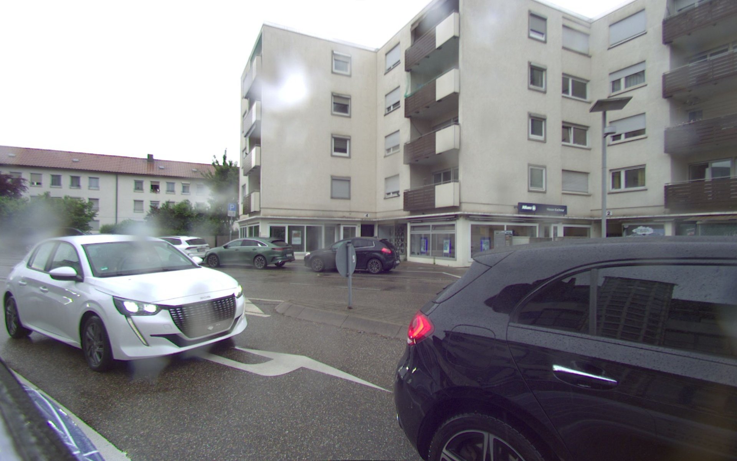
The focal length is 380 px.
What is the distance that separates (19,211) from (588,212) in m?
41.9

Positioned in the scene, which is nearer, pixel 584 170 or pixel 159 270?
pixel 159 270

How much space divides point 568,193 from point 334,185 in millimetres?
14349

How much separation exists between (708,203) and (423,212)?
13238mm

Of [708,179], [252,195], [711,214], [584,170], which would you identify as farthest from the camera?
[252,195]

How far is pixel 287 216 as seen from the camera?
79.7 ft

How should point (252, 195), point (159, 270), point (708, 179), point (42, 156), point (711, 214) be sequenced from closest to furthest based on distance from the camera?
point (159, 270) < point (711, 214) < point (708, 179) < point (252, 195) < point (42, 156)

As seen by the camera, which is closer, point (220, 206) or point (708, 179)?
point (708, 179)

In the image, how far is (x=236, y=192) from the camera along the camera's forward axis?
37614mm

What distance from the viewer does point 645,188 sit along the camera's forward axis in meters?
20.6

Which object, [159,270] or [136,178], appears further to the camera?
[136,178]

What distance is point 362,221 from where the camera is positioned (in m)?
26.2

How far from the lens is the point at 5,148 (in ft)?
157

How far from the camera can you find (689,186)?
60.4 feet

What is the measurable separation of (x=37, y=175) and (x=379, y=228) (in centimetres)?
4484

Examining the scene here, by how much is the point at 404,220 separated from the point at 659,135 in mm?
14177

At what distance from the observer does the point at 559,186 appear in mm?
21916

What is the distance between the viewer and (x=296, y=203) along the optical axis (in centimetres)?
2450

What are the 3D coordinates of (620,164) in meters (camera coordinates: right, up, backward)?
(14.60, 3.55, -21.68)

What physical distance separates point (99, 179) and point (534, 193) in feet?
169

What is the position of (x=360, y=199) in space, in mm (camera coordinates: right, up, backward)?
(-163, 1985, -26512)

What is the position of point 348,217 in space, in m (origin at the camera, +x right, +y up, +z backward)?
(-0.96, 0.78, -26.15)

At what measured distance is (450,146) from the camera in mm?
19013
